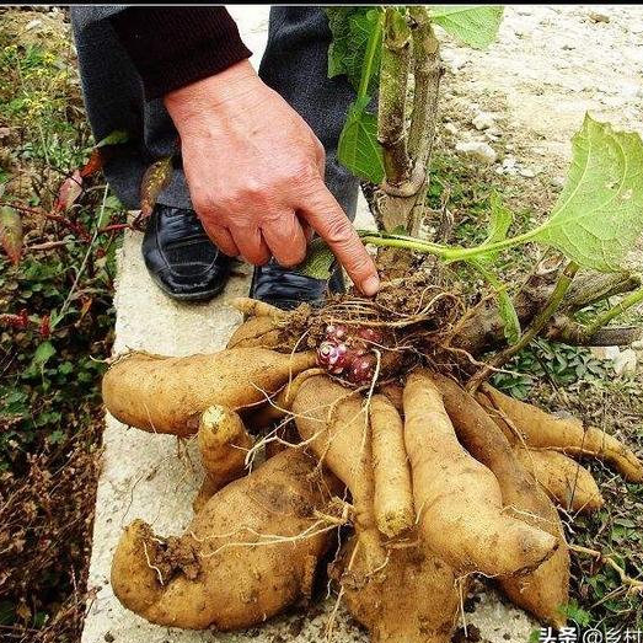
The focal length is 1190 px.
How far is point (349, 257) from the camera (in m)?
1.02
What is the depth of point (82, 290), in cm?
133.6
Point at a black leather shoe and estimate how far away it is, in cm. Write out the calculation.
Location: (293, 287)
Opposite edges: (250, 285), (344, 288)
Size in the image = sqrt((344 - 250)^2 + (288 - 285)^2) = 94 px
Real size ≈ 10.0 cm
Depth = focal length * real size / size in the image = 1190 * 10.0 / 94 = 126.6 cm
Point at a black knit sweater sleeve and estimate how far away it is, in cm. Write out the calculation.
Location: (178, 44)
Opposite edges: (122, 43), (250, 51)
Size in the image = sqrt((250 - 122)^2 + (51 - 43)^2) = 128 px
Real size ≈ 10.8 cm
Depth = focal length * real size / size in the image = 1190 * 10.8 / 128 = 100.4 cm
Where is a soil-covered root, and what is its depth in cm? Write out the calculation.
Location: (518, 503)
Opposite edges: (446, 378), (564, 621)
Size in the image = sqrt((564 - 446)^2 + (621 - 378)^2) = 270 px
Real size ≈ 22.4 cm
Depth = focal length * real size / size in the image = 1190 * 22.4 / 270 = 98.7 cm
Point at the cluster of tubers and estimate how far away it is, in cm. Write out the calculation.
Location: (358, 475)
Opposite edges: (111, 412), (642, 478)
Size in the image = sqrt((642 - 111)^2 + (478 - 412)^2) = 535 px
Real size ≈ 44.0 cm
Depth = focal length * real size / size in the image = 1190 * 44.0 / 535 = 97.9 cm
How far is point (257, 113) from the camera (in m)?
1.00
